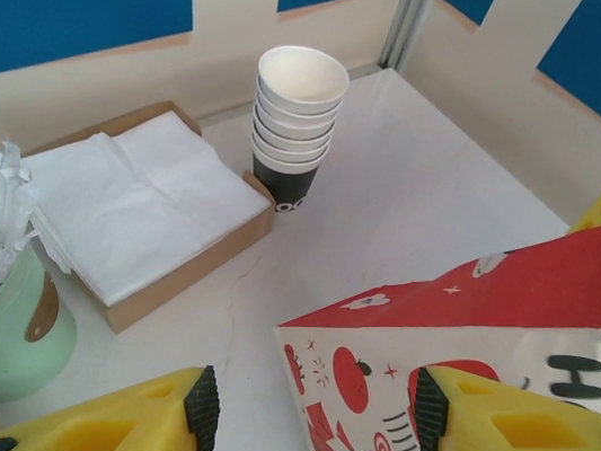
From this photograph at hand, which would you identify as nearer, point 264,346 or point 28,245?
point 28,245

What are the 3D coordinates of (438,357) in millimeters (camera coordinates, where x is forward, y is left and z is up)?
(202, -63, -61)

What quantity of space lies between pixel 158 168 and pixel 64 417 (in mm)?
470

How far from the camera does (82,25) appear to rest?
0.457 metres

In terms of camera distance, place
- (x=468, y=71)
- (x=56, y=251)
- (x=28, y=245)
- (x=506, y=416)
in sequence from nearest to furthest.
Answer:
(x=506, y=416) < (x=28, y=245) < (x=56, y=251) < (x=468, y=71)

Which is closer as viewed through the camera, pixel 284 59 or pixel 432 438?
pixel 432 438

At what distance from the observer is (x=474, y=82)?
720 millimetres

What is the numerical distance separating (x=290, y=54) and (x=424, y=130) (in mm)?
335

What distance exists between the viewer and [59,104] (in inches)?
19.84

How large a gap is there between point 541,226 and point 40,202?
63.5 cm

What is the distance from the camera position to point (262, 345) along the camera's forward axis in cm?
45.7

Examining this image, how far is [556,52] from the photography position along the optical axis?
0.601 m

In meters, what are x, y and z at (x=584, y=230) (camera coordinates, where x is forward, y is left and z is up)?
(0.187, -0.123, -0.002)

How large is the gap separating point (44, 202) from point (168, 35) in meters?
0.237

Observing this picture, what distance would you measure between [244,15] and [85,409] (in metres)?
0.580

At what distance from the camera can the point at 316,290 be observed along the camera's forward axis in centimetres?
50.5

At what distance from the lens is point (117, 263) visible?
43.4 centimetres

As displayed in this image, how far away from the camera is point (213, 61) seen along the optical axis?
1.945 feet

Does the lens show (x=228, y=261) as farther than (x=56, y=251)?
Yes

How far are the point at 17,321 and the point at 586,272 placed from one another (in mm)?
354

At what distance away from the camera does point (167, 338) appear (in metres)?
0.445

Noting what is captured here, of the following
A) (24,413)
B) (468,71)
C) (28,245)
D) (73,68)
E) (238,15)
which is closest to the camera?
(28,245)

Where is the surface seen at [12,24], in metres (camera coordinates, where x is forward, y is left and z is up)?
(0.418, 0.271, 0.190)
